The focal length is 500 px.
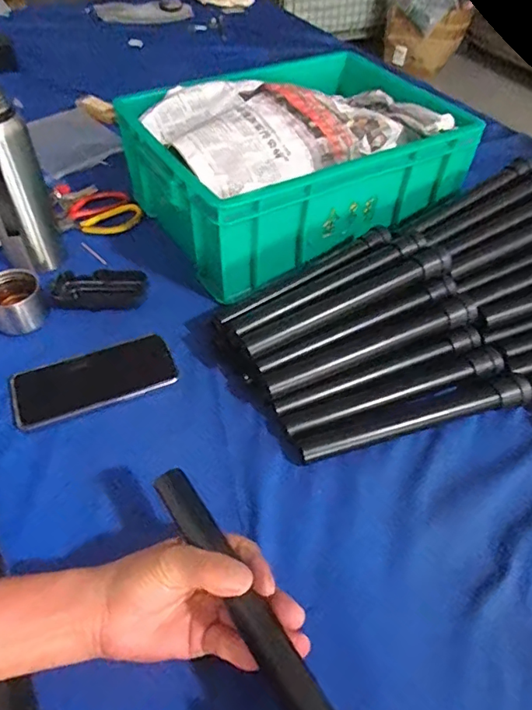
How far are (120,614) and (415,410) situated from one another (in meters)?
0.321

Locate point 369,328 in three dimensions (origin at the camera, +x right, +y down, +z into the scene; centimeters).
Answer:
(11.2, -2.8, 54.2)

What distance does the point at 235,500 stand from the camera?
0.447 m

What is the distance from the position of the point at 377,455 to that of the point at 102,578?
26.3 cm

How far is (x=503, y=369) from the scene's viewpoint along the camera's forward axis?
20.69 inches

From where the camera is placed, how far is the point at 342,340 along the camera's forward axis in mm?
534

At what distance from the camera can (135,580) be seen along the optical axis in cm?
34.0

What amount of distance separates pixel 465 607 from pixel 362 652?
0.089 m

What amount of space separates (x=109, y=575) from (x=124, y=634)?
0.040m

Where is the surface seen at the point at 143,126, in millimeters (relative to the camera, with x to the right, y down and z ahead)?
(-156, -290, 638)

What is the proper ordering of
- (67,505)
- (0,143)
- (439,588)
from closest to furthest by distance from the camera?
(439,588) → (67,505) → (0,143)

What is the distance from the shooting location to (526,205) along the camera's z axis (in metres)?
0.634

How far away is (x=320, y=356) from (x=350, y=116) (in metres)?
0.355

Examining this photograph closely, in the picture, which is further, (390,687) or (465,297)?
(465,297)

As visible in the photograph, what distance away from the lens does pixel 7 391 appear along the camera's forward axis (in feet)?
1.693

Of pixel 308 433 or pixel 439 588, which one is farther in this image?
pixel 308 433

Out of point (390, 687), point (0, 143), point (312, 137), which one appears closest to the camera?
point (390, 687)

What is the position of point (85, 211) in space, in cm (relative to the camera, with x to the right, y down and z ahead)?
(-26.5, -21.1, 73.7)

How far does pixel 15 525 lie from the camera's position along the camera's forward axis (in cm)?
43.5

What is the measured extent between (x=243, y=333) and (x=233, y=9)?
1.320 m

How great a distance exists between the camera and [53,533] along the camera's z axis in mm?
431

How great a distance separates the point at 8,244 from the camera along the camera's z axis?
61.3 cm

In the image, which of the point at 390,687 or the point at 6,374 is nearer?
the point at 390,687
